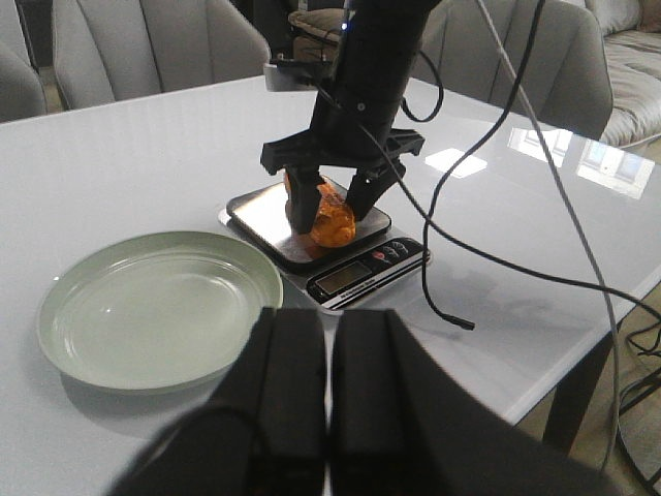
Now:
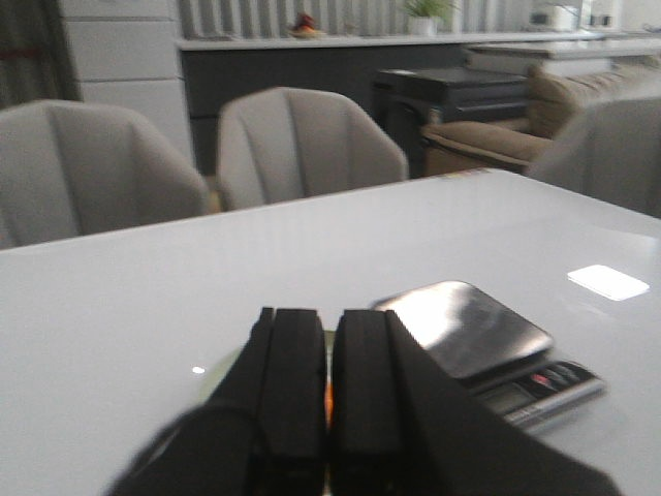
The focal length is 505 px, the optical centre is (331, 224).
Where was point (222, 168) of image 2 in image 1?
[60, 61]
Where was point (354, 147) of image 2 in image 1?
[212, 35]
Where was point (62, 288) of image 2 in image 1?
out of view
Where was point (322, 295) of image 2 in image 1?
[180, 195]
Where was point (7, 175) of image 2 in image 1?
out of view
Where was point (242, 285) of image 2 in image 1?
[91, 190]
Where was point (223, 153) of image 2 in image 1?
[57, 42]
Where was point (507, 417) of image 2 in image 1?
[348, 290]
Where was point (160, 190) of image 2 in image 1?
out of view
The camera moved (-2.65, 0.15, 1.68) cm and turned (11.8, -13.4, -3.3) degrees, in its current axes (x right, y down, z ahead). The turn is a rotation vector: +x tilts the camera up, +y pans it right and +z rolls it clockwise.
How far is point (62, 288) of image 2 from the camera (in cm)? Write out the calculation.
Same point in image 1: out of view, so can't triangulate
Depth ~ 66.9 cm
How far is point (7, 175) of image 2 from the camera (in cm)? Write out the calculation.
Same point in image 1: out of view, so can't triangulate
Depth ~ 99.2 cm
